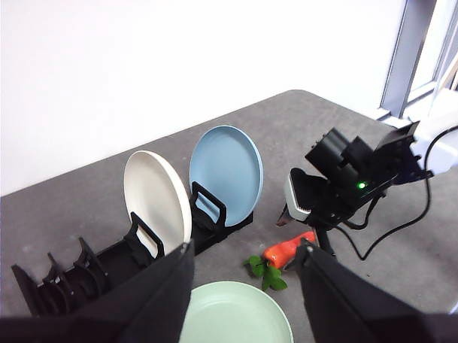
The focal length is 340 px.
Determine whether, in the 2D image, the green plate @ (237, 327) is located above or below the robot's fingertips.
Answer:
below
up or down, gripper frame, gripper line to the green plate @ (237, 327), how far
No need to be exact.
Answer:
326 millimetres down
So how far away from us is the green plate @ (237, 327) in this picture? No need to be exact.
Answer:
530 millimetres
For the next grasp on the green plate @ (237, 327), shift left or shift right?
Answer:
left
